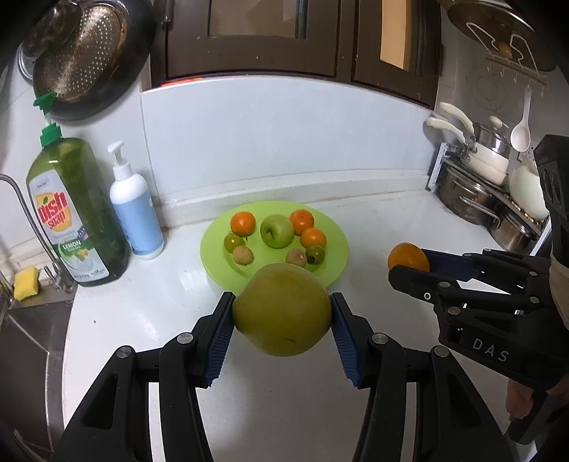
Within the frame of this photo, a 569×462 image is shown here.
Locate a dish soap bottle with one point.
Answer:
(73, 213)

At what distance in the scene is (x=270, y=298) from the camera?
93 mm

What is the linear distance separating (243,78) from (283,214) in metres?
0.249

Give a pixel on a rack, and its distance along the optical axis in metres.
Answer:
(439, 165), 0.499 metres

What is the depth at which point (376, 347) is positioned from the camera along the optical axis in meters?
0.070

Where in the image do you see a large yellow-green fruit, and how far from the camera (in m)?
(281, 310), 0.091 m

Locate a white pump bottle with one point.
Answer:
(135, 210)

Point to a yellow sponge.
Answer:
[25,287]

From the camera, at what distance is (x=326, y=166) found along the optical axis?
43.2cm

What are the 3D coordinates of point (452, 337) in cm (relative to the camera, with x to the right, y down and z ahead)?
(7.7, 4.3, 6.9)

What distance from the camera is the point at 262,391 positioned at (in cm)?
18.1

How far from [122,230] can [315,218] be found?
320mm

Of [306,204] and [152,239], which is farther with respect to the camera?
[306,204]

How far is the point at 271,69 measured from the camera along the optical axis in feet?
1.061

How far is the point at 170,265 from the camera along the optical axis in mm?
304

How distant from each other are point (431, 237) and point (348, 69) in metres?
0.412

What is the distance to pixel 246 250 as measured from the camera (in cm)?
29.9

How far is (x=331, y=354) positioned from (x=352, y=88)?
44.4 centimetres

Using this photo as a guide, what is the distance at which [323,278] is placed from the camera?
27.9 cm

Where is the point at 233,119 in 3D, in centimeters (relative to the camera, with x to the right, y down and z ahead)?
(-7.8, -19.8, 31.0)

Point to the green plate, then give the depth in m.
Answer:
(331, 265), 0.298 m

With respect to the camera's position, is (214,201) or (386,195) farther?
(386,195)

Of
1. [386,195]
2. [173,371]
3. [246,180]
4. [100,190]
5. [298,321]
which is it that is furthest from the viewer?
[386,195]
